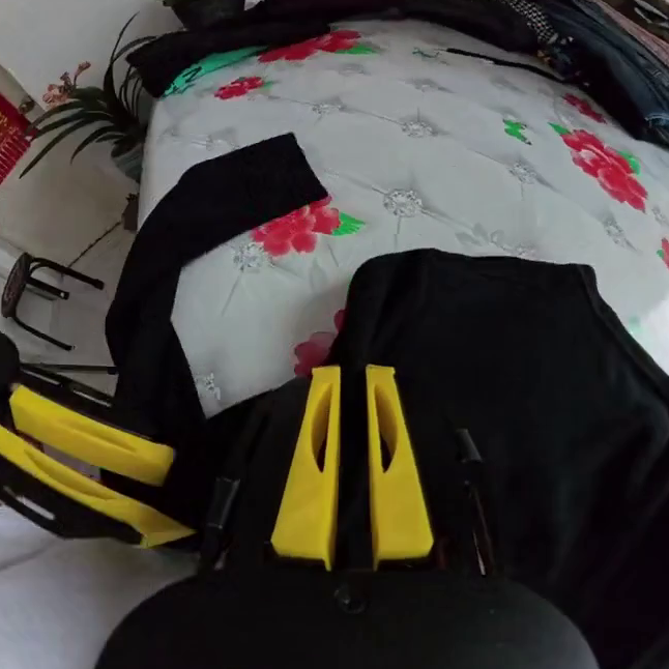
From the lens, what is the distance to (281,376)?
19.7 centimetres

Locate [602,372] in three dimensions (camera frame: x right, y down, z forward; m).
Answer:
(0.218, 0.022, 0.174)

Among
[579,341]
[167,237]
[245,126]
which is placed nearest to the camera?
[579,341]

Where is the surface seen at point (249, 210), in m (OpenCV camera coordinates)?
(-0.075, -0.111, 0.242)

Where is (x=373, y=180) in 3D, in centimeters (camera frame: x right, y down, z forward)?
(3.6, -14.8, 25.9)

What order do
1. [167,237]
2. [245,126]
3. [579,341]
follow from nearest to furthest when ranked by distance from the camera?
[579,341] → [167,237] → [245,126]

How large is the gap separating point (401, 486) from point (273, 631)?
0.045 meters

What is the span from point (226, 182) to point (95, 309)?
162.9 centimetres

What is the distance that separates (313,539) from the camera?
5.5 cm

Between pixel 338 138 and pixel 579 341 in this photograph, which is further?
pixel 338 138

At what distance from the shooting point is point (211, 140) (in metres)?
0.319

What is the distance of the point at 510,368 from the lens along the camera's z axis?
17.7 centimetres

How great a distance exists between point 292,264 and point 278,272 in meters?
0.013

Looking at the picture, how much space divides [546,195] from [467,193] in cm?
9.4

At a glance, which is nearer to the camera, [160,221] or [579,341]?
[579,341]

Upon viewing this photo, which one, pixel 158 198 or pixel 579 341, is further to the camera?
pixel 158 198

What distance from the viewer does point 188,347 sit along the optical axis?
21.3 centimetres

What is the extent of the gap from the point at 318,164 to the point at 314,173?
0.015 m

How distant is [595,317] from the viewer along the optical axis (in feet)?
0.609

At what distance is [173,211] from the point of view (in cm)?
24.7

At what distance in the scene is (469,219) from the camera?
23.4cm

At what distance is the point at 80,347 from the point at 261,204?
170.6 cm

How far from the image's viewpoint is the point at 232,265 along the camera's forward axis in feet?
0.767
